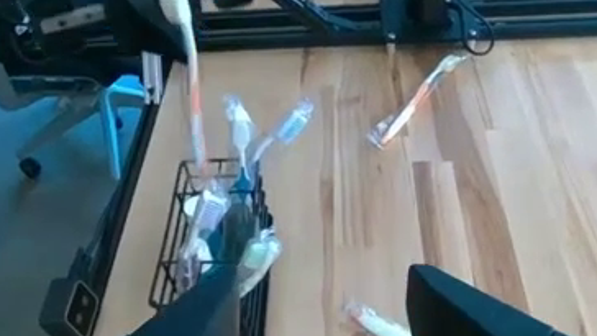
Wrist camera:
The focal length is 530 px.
the table seen at [312, 227] z-depth - 55 cm
camera-to-spot at pixel [223, 187] distance - 36 cm
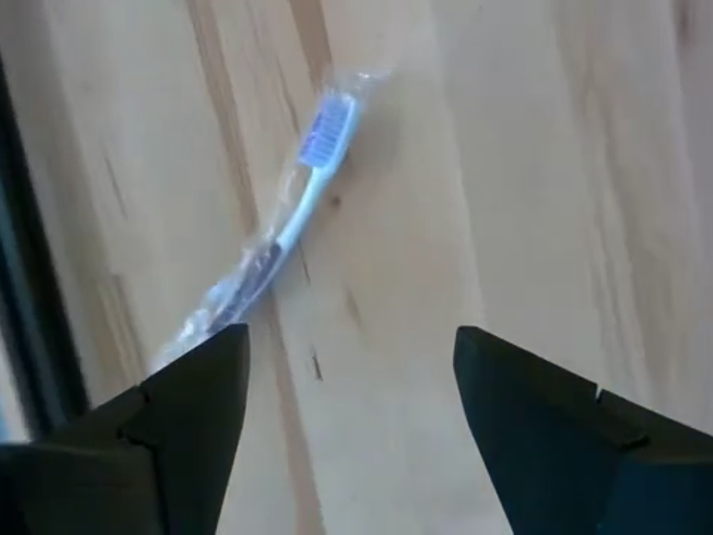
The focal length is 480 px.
the spot at pixel [92, 235] z-depth - 20 cm
camera-to-wrapped blue-bristled toothbrush seen at [290, 223] distance - 20 cm
